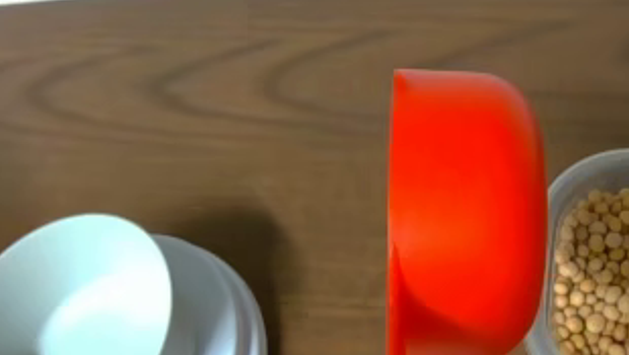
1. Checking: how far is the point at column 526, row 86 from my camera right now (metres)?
0.399 metres.
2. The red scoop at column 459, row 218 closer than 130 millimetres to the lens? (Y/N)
Y.
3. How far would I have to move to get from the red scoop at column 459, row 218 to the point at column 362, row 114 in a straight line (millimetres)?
333 millimetres.
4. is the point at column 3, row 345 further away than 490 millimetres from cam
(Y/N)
N.
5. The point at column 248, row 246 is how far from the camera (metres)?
0.400 metres.
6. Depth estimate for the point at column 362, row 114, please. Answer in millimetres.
427 millimetres.
